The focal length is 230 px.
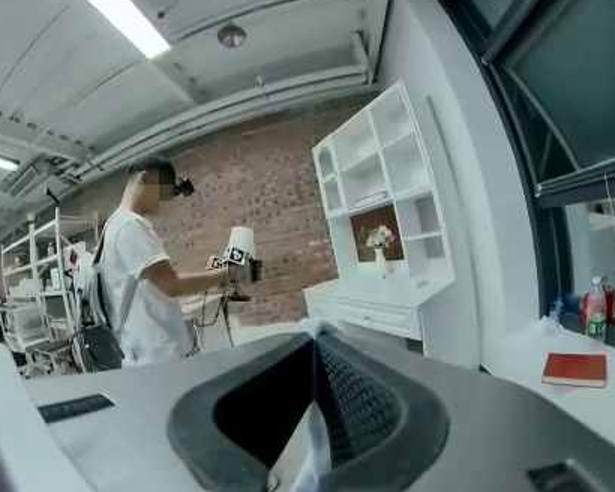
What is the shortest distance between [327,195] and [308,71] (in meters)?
1.46

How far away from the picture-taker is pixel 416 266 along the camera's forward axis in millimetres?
1338

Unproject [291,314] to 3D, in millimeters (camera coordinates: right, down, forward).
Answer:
(-158, 683, 2250)

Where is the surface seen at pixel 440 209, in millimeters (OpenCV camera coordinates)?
(687, -182, 1065)

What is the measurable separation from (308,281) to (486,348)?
1.56 m

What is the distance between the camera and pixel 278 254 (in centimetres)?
225.9

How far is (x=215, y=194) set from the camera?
2355 millimetres

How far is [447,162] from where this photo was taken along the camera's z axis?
1.16 m

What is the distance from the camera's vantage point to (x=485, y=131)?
900 millimetres

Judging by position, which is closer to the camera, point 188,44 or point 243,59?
point 188,44

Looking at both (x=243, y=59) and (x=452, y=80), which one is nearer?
(x=452, y=80)

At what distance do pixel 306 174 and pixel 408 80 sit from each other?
1.25 m

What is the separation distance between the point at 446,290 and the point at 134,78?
3001 mm

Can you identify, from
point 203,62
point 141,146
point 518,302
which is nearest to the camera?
point 518,302

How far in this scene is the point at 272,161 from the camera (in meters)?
2.24

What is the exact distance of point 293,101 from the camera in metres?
2.02

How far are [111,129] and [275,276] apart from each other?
2.76 m

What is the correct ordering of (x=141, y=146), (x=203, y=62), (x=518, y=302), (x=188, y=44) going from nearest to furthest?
(x=518, y=302) < (x=188, y=44) < (x=203, y=62) < (x=141, y=146)

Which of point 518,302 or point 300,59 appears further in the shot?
point 300,59

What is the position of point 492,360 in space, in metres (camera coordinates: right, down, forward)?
(1.062, 0.694, 1.042)

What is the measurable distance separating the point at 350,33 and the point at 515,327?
2.58 metres

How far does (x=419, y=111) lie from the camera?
1.10m

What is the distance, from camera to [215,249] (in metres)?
2.37
